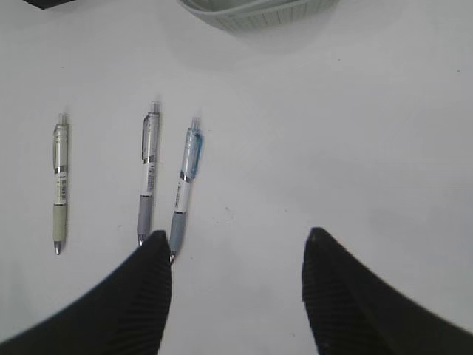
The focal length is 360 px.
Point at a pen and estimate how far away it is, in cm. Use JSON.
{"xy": [193, 147], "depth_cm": 35.3}
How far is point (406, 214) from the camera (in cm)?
32.9
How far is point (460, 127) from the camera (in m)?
0.32
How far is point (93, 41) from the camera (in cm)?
37.4
